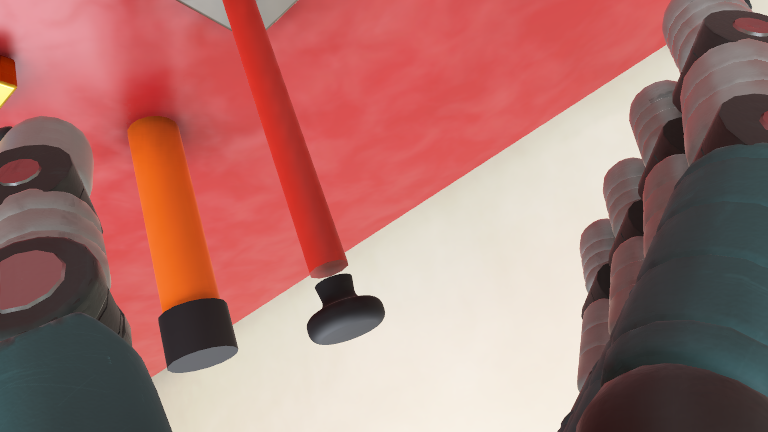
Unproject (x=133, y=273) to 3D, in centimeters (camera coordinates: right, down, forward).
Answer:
(-23.8, 5.5, 53.4)

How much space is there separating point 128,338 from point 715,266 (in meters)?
0.099

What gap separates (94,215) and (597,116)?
0.689 meters

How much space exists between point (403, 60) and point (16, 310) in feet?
1.114

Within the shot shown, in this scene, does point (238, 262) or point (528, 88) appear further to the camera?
point (238, 262)

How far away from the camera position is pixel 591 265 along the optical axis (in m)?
0.157

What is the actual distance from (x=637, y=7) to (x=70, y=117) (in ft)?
1.353

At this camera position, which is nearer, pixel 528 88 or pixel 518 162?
pixel 528 88

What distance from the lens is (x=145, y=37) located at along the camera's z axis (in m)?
0.304

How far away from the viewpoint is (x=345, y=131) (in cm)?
44.9

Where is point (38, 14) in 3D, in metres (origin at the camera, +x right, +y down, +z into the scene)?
(-0.167, -0.097, 0.271)

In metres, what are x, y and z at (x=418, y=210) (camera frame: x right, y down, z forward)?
(0.051, -0.008, 0.836)

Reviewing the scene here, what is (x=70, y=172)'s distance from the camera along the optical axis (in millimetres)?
118

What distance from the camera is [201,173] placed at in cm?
43.1

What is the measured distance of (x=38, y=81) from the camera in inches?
12.00

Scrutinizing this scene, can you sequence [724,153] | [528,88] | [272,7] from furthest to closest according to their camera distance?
1. [528,88]
2. [272,7]
3. [724,153]

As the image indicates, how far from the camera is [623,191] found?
0.467 ft

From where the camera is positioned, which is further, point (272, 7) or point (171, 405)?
point (171, 405)

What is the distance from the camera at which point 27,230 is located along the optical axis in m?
0.104

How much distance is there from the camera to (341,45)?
14.24 inches

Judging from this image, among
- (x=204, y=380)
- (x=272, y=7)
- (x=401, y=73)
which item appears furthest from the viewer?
(x=204, y=380)

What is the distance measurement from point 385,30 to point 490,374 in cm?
51.3

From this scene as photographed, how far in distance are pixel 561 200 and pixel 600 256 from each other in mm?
588
